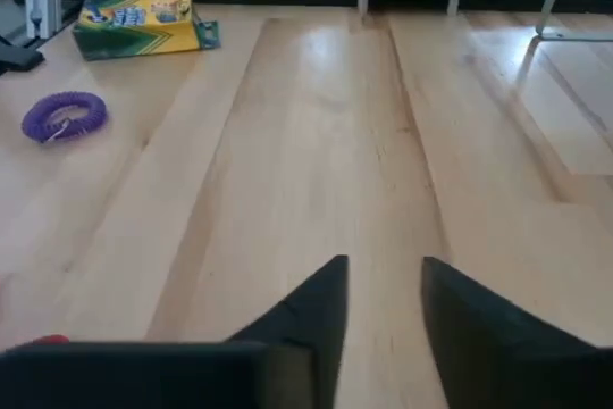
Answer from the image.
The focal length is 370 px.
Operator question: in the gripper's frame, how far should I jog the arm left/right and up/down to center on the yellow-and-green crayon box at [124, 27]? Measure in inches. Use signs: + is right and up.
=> [-8.4, 3.6]
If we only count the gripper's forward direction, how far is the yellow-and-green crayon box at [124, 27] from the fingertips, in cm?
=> 25.7
